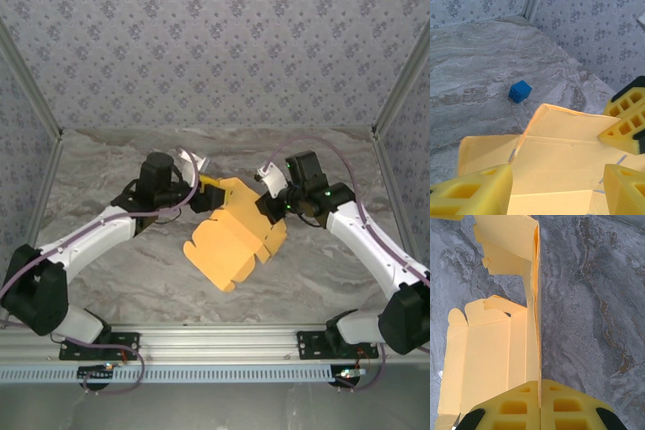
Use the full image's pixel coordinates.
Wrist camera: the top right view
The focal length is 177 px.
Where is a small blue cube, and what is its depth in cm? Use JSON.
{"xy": [519, 91], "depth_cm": 39.2}
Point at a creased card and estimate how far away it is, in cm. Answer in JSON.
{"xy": [557, 152], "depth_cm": 16.8}
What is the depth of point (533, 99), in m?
0.44
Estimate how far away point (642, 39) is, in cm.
56.5
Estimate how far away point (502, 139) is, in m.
0.13
